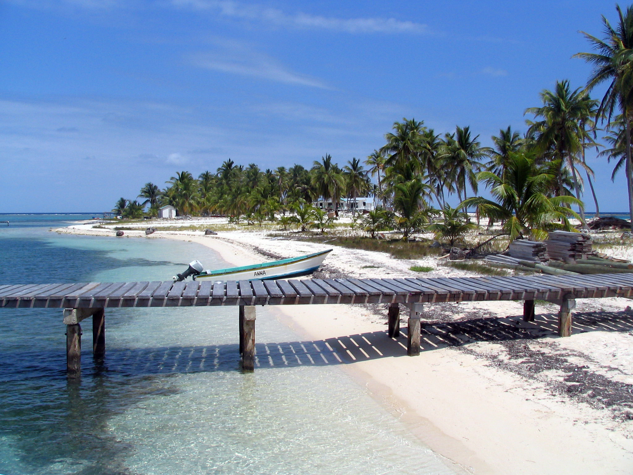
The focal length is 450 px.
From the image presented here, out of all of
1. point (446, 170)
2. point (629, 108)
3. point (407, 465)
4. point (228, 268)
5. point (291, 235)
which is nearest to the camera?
point (407, 465)

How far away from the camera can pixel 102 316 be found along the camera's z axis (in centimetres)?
921

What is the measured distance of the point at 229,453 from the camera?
5555 millimetres

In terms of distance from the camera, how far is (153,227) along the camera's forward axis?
2435 inches

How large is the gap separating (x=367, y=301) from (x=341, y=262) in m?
11.9

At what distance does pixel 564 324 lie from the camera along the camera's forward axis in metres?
8.48

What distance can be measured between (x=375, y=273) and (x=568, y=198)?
348 inches

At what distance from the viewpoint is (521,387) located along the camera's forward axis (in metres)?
6.64

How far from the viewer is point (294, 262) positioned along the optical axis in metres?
17.3

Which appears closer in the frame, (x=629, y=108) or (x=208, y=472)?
(x=208, y=472)

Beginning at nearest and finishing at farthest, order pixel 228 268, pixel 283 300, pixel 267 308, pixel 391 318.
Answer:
pixel 283 300 < pixel 391 318 < pixel 267 308 < pixel 228 268

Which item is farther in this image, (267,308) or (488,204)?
(488,204)

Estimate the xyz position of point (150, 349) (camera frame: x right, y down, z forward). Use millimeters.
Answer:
(-3640, 2464, 9812)

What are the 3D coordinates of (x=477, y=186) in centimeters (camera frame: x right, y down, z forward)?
(1589, -509, 4416)

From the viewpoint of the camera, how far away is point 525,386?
6648mm

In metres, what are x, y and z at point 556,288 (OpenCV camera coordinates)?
(4.57, 0.97, 8.49)

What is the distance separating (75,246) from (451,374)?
41.8m

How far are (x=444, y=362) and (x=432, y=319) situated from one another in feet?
8.51

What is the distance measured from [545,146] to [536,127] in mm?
3311

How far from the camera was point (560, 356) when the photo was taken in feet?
24.9

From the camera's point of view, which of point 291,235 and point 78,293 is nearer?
point 78,293

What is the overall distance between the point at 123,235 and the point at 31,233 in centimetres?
2193

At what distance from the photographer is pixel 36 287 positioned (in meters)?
8.64
